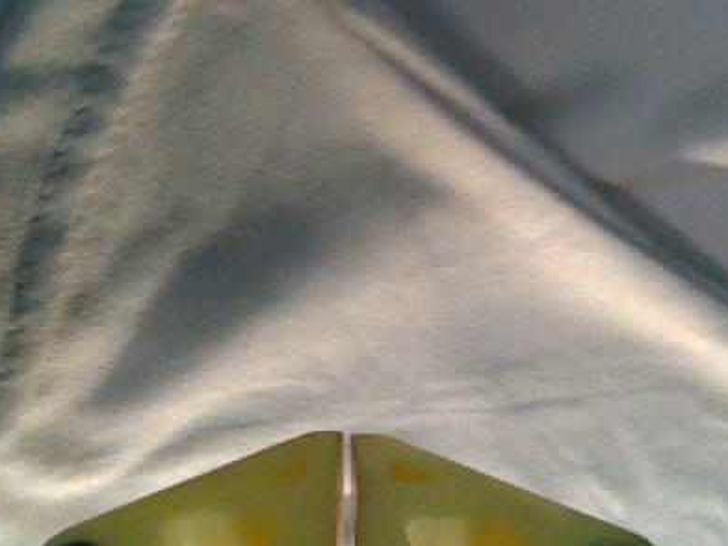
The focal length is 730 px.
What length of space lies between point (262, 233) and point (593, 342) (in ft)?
0.24

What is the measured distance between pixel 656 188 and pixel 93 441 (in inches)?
4.19

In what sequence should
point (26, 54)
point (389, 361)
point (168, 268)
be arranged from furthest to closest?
1. point (389, 361)
2. point (168, 268)
3. point (26, 54)

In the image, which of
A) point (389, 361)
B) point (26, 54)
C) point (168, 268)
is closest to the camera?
point (26, 54)

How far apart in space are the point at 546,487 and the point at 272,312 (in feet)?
0.27

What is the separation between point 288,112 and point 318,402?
54 mm

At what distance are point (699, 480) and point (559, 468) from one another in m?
0.04

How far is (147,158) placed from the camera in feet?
0.33

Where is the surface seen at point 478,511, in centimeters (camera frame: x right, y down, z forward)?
(1.1, 2.3, 7.2)

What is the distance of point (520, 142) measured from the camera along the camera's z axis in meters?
0.12

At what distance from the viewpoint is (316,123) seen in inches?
4.13

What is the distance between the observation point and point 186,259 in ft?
0.36

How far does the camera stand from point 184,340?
0.12 meters

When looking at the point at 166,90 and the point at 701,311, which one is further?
the point at 701,311

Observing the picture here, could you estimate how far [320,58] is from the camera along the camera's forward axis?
100 mm

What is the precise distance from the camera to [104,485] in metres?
0.12

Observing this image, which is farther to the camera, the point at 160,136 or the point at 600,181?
the point at 600,181

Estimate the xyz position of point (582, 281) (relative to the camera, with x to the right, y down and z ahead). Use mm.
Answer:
(40, 1, 136)

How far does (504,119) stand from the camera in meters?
0.11

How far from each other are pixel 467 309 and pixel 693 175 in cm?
4.8

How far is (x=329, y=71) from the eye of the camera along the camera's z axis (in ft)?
0.33

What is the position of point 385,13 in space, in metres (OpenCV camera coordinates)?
(0.003, -0.037, 0.100)

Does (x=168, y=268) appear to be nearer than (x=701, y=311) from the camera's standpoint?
Yes
